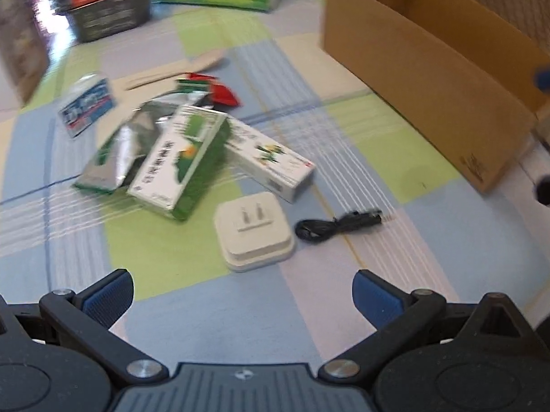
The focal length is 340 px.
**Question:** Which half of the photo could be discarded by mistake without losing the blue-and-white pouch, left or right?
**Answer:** Right.

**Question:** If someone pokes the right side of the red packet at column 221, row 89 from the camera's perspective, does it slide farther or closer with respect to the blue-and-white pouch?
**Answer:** Closer.

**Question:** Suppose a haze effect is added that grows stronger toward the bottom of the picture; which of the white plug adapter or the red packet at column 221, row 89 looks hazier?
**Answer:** The white plug adapter.

